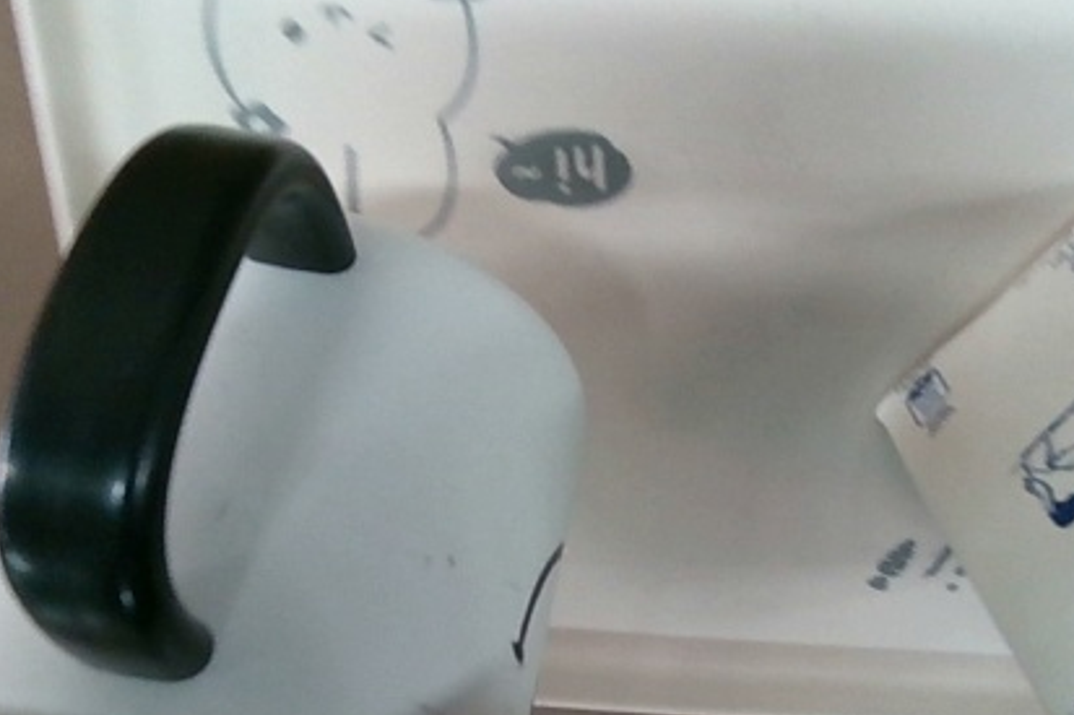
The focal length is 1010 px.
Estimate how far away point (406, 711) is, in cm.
12.5
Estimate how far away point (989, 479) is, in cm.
18.4
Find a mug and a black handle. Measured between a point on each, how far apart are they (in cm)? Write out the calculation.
Mug: at (235, 617), depth: about 11.6 cm
Black handle: at (201, 201), depth: about 9.8 cm
Gap in the image plane: about 4.4 cm
Depth gap = 11.6 - 9.8 = 1.8 cm
Straight-line distance = sqrt(gap in the image plane^2 + depth gap^2) = sqrt(4.4^2 + 1.8^2) = 4.8 cm
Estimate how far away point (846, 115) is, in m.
0.204
